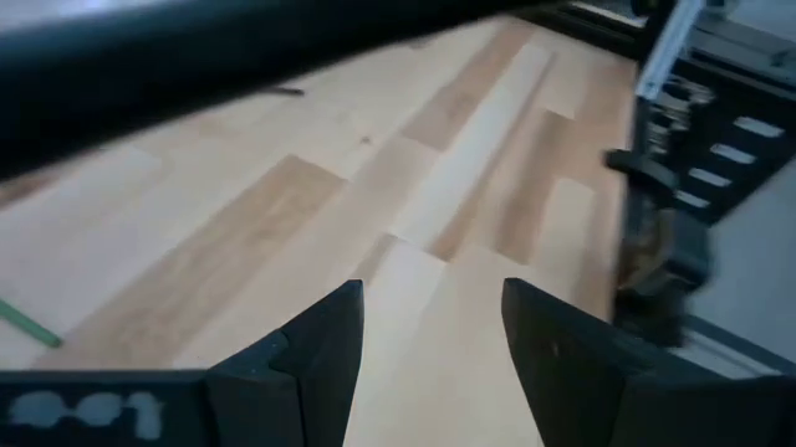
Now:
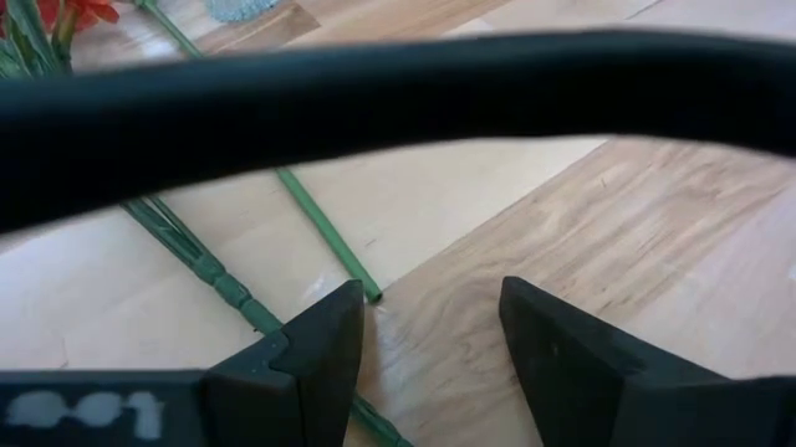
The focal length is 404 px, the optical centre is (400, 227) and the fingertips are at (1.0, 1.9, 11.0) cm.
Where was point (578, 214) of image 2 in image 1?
[195, 264]
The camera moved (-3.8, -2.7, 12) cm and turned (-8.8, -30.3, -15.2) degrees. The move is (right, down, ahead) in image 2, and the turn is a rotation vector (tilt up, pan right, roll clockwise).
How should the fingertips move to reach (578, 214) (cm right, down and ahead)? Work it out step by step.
In image 1: (195, 264)
Lens distortion: small
Without the rotation = (195, 264) rotated by (8.8, 30.3, 15.2) degrees = (427, 178)
Parallax in x = 427 - 578 = -151 px
Pixels from centre = 427 - 400 = 27 px
Depth = (focal length × move right - pixels from centre × move ahead) / parallax = (404 × (-3.8) - 27 × 12) / (-151) = (-1535.2 - 324) / (-151) = -1859.2 / (-151) = 12.3 cm
Right of the camera = (x - centre x) × depth / focal length = (578 - 400) × 12.3 / 404 = 5.4 cm
Down from the camera = (y - centre y) × depth / focal length = (214 - 227) × 12.3 / 404 = -0.4 cm
Offset = (right, down, depth) - fingertips = (5.4, -0.4, 12.3) - (1.0, 1.9, 11.0) = (4.4, -2.3, 1.3) cm
Is that point where the fingertips would close? no
